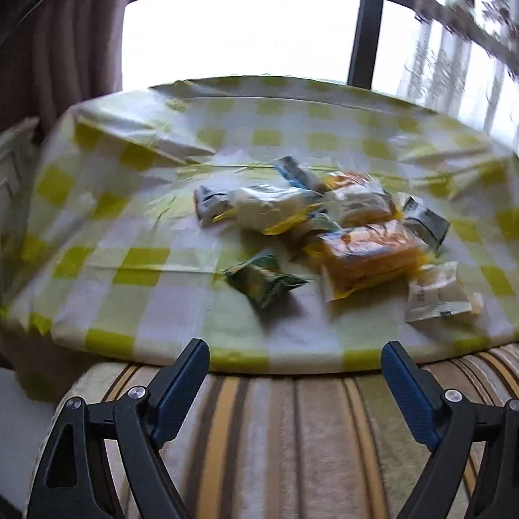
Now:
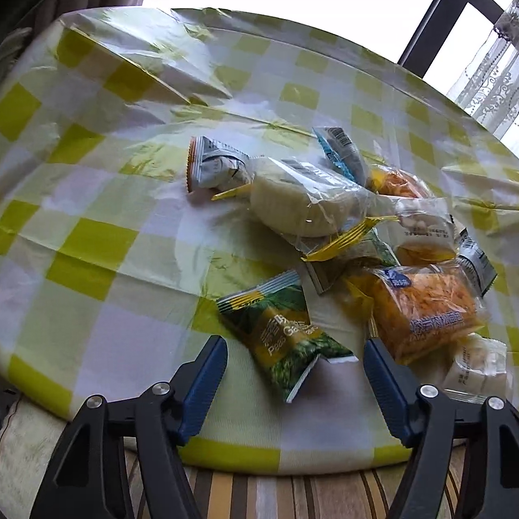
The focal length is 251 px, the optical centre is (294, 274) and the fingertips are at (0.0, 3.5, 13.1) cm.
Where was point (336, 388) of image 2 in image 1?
[306, 311]
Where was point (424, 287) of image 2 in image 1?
[358, 237]
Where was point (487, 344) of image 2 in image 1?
[438, 268]
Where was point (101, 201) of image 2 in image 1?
[141, 237]
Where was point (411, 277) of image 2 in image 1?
[347, 233]
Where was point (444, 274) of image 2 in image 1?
[379, 228]
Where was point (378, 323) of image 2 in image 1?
[327, 266]
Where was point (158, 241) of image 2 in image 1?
[184, 250]
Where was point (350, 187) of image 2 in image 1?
[297, 191]
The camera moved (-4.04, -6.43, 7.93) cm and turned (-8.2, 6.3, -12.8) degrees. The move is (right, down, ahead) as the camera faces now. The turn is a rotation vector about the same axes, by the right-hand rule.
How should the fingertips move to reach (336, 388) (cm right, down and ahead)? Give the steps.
Same point in image 1: (306, 311)
Lens distortion: too large to triangulate
Depth by eye ≈ 13.1 cm
Right of the camera ≈ 2.4 cm
Down from the camera ≈ 6.5 cm
Offset = (right, down, depth) - fingertips = (2.4, 6.5, 13.1) - (0.0, 3.5, 13.1) = (2.4, 3.0, 0.0) cm
Is that point where the fingertips would close? no
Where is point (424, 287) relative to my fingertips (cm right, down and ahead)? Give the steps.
Same point in image 1: (358, 237)
Lens distortion: too large to triangulate
Depth by eye ≈ 14.8 cm
Right of the camera ≈ 8.5 cm
Down from the camera ≈ 0.8 cm
Offset = (right, down, depth) - fingertips = (8.5, 0.8, 14.8) - (0.0, 3.5, 13.1) = (8.5, -2.7, 1.7) cm
Is that point where the fingertips would close? no
